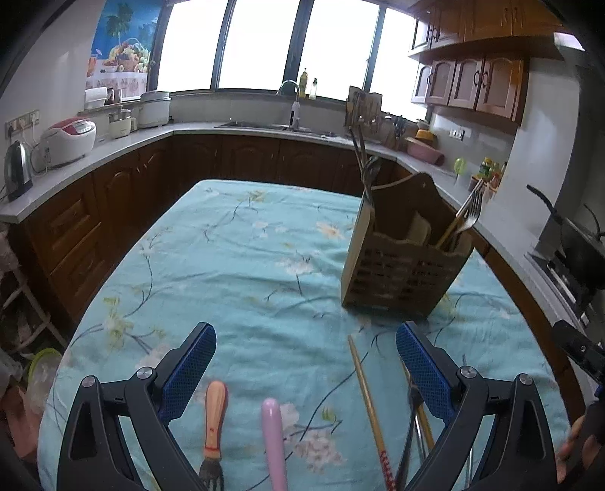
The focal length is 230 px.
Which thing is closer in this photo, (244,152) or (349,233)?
(349,233)

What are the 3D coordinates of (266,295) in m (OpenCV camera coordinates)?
(-0.050, 0.052, 0.324)

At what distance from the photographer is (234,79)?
1.461 metres

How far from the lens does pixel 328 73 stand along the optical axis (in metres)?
1.501

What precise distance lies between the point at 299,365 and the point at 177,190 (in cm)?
157.2

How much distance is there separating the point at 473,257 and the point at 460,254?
1.192ft

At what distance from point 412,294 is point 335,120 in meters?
1.834

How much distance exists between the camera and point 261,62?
1387 mm

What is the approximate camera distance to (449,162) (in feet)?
5.057

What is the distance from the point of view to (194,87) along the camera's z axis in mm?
1457

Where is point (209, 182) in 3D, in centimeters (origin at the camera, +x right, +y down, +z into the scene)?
(-26.8, -22.0, 61.7)

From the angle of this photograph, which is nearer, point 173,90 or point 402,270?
point 402,270

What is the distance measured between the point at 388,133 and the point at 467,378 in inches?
82.32

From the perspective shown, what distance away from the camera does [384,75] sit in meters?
1.511

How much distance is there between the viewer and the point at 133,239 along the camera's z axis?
1062 millimetres

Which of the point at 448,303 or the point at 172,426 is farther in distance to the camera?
the point at 448,303

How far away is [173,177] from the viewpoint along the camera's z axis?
1.364m

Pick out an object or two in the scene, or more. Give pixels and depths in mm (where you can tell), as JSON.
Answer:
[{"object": "wooden caddy", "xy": [405, 261], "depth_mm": 278}, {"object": "pink handle", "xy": [273, 438], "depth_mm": 172}, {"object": "wooden-handled fork", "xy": [214, 419], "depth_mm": 176}, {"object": "tabletop", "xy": [242, 264], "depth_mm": 366}, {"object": "dark spoon", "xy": [369, 170]}, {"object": "chopstick", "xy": [369, 404], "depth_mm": 217}]
